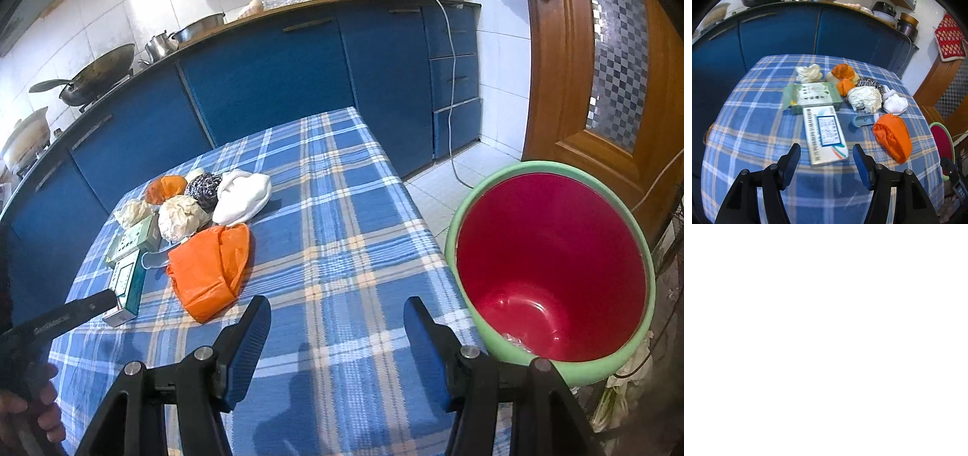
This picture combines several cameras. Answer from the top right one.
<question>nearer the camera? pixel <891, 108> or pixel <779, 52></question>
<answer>Pixel <891, 108></answer>
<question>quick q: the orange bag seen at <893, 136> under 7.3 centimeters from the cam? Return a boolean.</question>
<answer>False</answer>
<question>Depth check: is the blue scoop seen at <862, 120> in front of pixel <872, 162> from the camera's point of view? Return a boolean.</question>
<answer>False</answer>
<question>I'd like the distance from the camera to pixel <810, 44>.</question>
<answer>Approx. 45.5 centimeters</answer>
